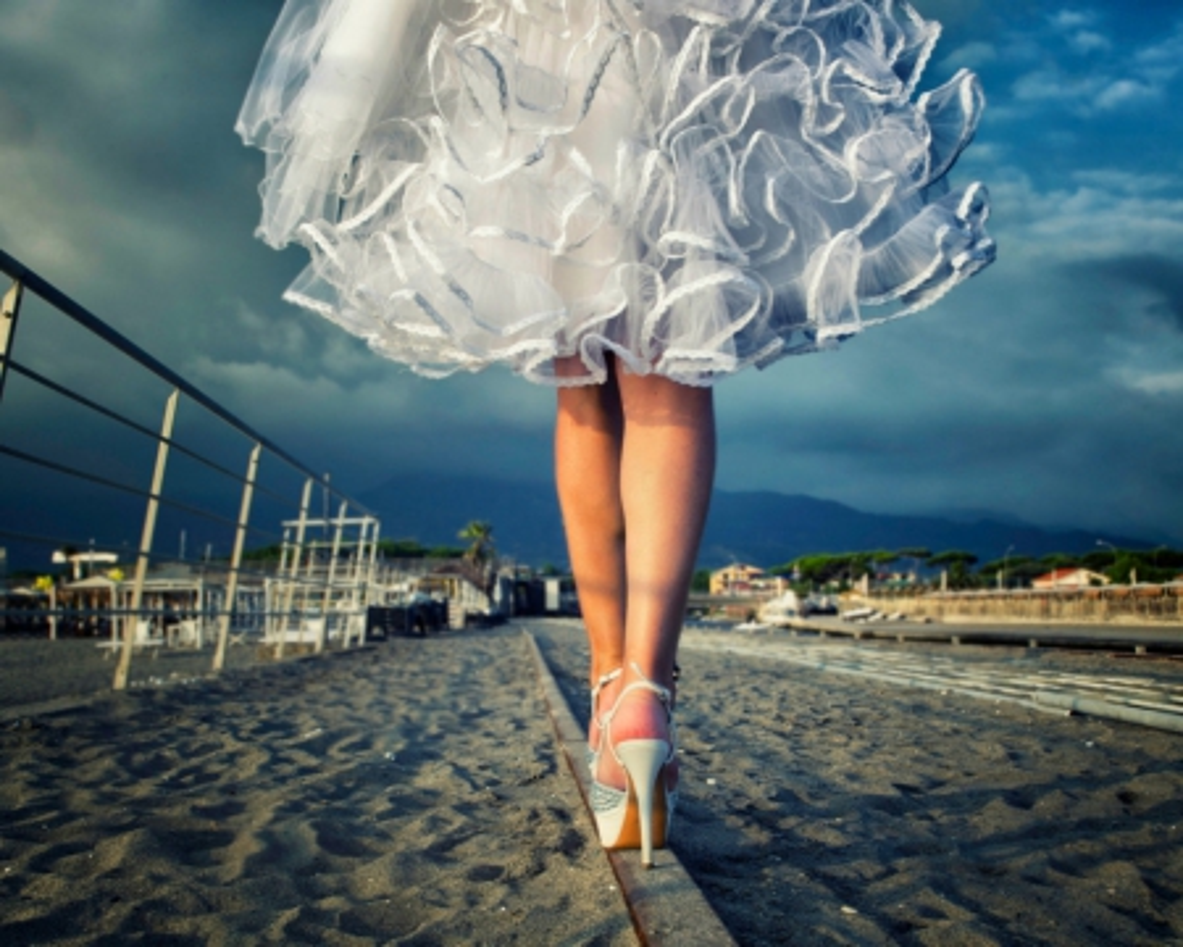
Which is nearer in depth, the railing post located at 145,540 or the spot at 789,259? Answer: The spot at 789,259.
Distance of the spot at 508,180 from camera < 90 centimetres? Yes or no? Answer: No.
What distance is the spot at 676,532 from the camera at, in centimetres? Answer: 162.2 centimetres.
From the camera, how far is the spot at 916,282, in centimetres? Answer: 171.0 centimetres.
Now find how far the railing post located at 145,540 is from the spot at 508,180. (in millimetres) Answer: 2463 millimetres.
